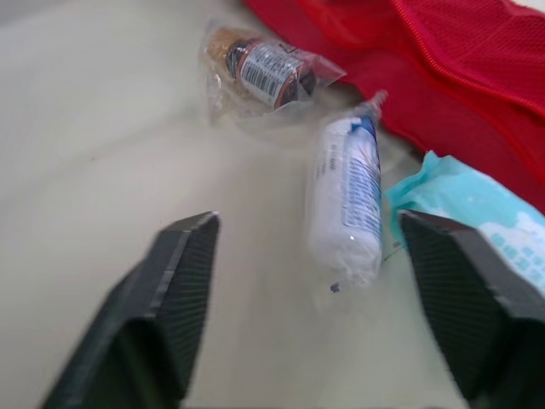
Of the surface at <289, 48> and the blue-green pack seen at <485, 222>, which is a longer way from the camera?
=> the surface at <289, 48>
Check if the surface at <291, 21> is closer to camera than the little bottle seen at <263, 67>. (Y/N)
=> N
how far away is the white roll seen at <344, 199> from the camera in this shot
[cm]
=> 13.0 centimetres
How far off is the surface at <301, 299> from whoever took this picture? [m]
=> 0.132 metres
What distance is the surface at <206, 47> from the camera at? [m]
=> 0.204 metres
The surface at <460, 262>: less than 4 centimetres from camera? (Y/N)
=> N
